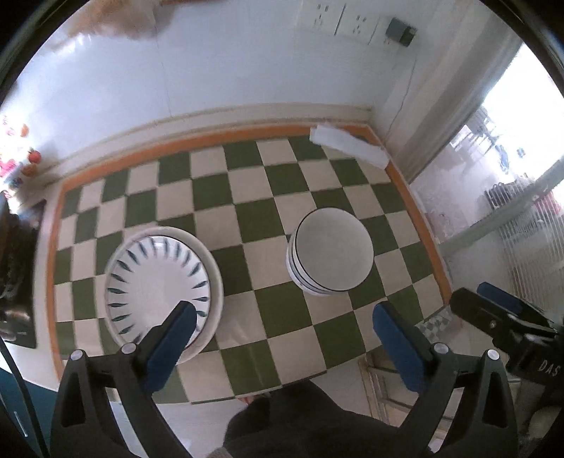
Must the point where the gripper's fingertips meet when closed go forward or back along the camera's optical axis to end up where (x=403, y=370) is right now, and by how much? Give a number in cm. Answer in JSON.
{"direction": "back", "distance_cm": 6.0}

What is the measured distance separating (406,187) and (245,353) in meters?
0.48

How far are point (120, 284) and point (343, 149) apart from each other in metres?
0.51

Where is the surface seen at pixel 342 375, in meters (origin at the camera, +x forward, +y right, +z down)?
(0.873, 0.278, 0.664)

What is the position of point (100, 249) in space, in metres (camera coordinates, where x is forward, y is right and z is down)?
(0.291, -0.335, 0.021)

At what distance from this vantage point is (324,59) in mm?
345

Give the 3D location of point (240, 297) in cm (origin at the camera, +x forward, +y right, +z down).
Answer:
(30.4, -6.5, 8.7)

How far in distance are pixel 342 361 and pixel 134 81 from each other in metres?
0.62

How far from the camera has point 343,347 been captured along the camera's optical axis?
0.29 metres

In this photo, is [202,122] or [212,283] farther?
[202,122]

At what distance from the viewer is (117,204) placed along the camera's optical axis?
0.33m

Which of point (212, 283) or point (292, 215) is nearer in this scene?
point (212, 283)

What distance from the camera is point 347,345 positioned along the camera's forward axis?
0.970 feet

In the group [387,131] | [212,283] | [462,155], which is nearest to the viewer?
[212,283]

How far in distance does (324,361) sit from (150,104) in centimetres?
57.3

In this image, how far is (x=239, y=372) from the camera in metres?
0.26

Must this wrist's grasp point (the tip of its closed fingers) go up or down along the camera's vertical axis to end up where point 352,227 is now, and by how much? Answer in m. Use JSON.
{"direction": "up", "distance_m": 0.049}

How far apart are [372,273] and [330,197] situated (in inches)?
6.30

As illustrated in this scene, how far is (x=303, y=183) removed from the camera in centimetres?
40.5

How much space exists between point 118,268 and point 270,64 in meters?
0.46

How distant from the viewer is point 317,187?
40.5 cm

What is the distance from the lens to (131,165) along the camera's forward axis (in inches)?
14.45

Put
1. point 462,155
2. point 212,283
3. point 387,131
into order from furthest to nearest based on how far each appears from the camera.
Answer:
point 387,131 → point 462,155 → point 212,283

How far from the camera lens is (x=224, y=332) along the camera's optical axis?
281mm

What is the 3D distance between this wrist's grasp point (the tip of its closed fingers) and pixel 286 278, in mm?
198

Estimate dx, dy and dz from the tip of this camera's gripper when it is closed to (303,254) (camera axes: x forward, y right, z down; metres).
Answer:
(0.119, 0.022, -0.016)

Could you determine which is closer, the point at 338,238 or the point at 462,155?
the point at 338,238
